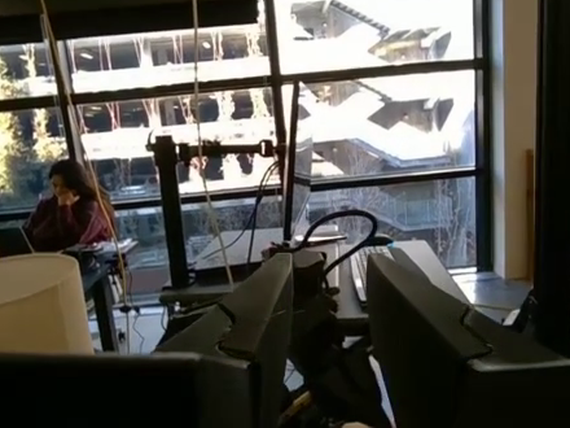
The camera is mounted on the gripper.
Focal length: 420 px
| left/right shift for the white lamp near column 4, row 305 | left: 26.8 centimeters |
| end effector to the white lamp near column 4, row 305 axial | 22.2 centimeters |
| Cam-frame end effector up/down to face the white lamp near column 4, row 305 | down |
